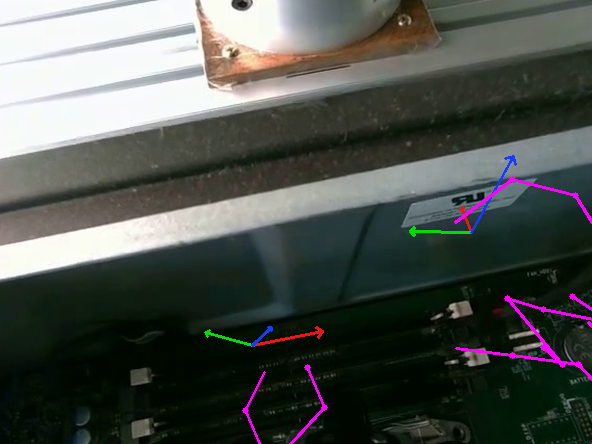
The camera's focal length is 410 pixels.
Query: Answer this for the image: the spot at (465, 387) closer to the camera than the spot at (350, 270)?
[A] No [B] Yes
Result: A
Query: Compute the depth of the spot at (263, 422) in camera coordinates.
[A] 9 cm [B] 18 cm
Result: B
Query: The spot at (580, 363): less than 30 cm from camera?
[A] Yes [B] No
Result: A
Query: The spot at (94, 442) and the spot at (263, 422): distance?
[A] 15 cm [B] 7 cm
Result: B
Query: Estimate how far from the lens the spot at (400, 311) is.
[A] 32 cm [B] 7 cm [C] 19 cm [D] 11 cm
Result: C
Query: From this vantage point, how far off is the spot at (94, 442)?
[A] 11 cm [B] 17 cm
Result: B
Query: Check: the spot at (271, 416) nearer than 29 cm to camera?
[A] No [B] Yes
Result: B
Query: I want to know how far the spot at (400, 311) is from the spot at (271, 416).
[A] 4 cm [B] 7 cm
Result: B
